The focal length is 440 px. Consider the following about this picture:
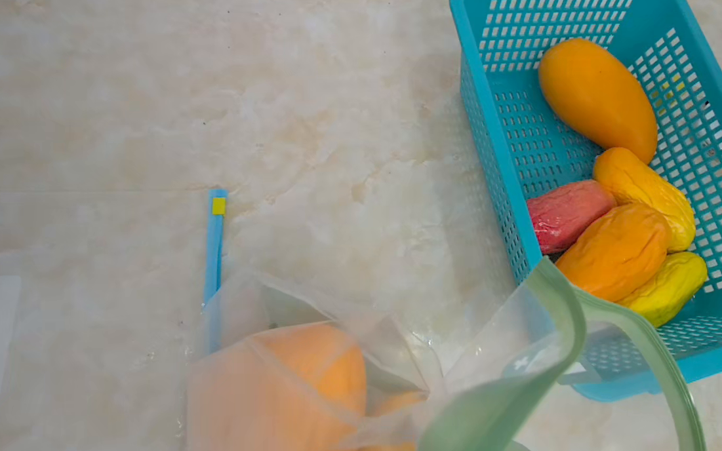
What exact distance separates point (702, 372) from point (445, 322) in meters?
0.194

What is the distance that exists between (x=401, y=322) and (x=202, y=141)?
228 mm

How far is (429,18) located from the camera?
49.6 cm

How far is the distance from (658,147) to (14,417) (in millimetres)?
587

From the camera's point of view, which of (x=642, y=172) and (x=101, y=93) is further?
(x=101, y=93)

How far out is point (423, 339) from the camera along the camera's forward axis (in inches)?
14.62

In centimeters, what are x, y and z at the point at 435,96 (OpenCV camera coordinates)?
(8.0, -12.7, 46.0)

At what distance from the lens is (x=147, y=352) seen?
0.359 metres

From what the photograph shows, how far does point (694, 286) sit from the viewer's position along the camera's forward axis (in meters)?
0.365

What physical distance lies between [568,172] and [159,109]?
39.5 centimetres

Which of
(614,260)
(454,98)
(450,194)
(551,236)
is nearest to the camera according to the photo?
(614,260)

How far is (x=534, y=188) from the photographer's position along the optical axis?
1.408 feet

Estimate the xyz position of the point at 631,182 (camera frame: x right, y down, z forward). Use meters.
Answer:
(0.258, -0.039, 0.382)

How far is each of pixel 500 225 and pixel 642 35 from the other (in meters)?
0.262

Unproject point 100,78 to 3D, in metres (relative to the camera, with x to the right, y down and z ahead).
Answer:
(-0.222, -0.120, 0.435)

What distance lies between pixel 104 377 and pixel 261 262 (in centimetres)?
12.8

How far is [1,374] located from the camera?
35.0 centimetres

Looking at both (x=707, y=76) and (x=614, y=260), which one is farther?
(x=707, y=76)

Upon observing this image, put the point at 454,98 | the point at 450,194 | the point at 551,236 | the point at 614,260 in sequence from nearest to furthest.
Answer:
1. the point at 614,260
2. the point at 551,236
3. the point at 450,194
4. the point at 454,98

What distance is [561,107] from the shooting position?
1.396 ft

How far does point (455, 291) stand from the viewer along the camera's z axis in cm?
38.8

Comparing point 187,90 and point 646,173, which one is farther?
point 187,90

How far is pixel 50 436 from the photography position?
1.111 feet
